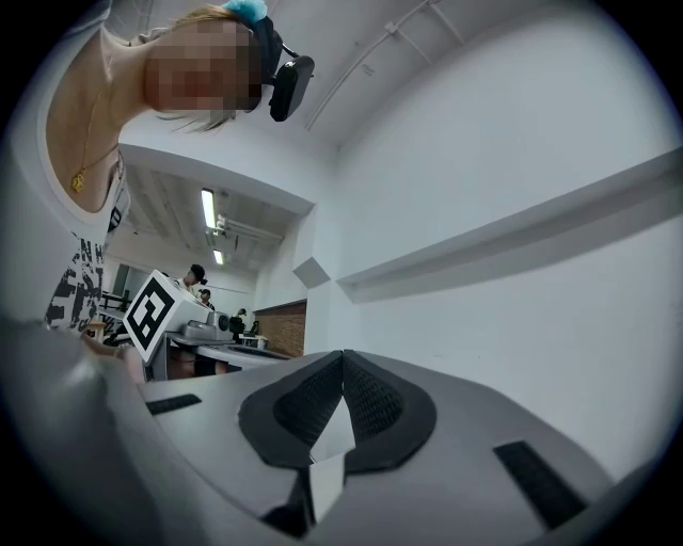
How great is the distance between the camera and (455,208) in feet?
1.739

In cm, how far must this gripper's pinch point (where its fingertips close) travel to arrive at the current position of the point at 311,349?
120.8

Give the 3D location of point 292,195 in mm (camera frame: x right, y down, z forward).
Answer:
(-438, -636, 1254)

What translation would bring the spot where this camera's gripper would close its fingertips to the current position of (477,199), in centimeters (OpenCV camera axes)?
(48.8, -31.0, 35.0)

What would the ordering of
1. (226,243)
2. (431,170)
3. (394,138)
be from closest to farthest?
(431,170) < (394,138) < (226,243)

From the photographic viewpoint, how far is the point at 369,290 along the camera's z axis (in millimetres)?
1056

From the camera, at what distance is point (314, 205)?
1.359 meters

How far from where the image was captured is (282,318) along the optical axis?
8.863 ft

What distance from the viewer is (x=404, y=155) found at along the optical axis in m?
0.807

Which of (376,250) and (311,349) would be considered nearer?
(376,250)

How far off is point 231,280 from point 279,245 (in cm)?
378.1

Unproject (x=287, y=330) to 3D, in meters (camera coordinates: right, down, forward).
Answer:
(-0.903, 0.941, 2.379)

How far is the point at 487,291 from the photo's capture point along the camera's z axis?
0.501m

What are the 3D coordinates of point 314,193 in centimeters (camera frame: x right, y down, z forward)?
(-27.5, -69.9, 135.8)

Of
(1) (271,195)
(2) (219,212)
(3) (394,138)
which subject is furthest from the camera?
(2) (219,212)

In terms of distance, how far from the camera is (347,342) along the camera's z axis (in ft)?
3.436

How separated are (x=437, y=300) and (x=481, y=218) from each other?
39.8 centimetres

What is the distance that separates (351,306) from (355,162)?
1.254 m

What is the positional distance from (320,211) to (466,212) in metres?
1.026

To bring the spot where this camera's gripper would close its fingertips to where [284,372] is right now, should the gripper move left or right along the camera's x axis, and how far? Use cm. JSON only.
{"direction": "left", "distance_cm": 2.2}

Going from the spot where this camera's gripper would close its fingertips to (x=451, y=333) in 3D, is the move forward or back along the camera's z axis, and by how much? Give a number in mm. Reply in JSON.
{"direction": "forward", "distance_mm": 474}

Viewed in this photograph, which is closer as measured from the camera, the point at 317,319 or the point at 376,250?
the point at 376,250

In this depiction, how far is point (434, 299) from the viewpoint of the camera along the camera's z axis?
684 millimetres

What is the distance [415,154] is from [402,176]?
0.154 metres

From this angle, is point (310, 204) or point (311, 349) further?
point (310, 204)

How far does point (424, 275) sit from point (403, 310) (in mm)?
213

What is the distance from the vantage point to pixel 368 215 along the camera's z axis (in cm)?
97.5
